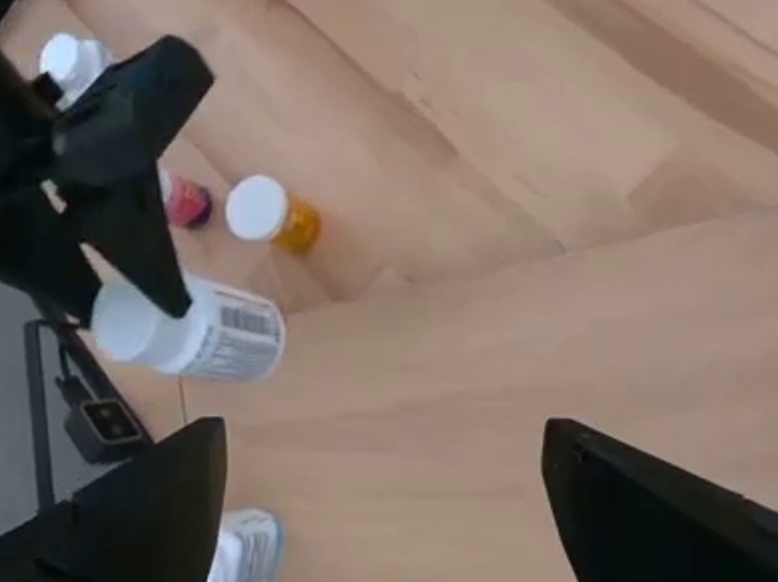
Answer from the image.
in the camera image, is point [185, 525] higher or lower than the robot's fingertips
lower
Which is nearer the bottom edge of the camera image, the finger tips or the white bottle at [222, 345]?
the finger tips
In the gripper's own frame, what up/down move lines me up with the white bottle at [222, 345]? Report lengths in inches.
down 2.3 inches
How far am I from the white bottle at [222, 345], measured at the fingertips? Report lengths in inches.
8.3 inches
